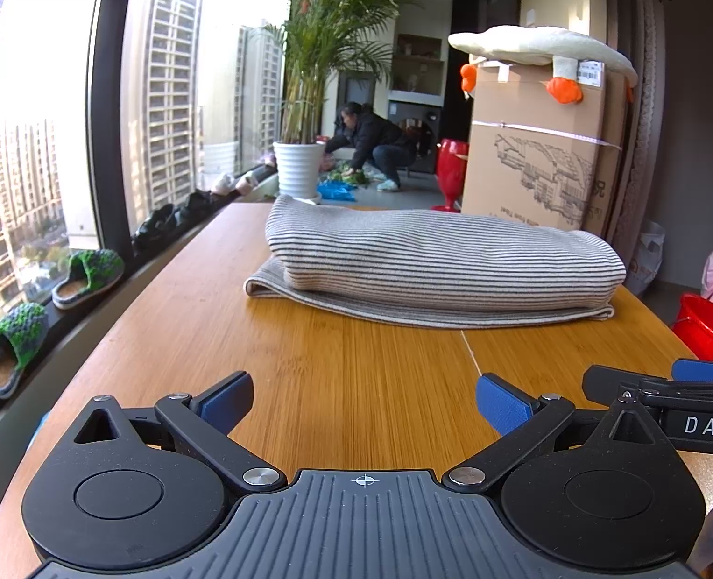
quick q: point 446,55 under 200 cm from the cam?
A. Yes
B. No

B.

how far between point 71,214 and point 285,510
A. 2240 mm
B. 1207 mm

B.

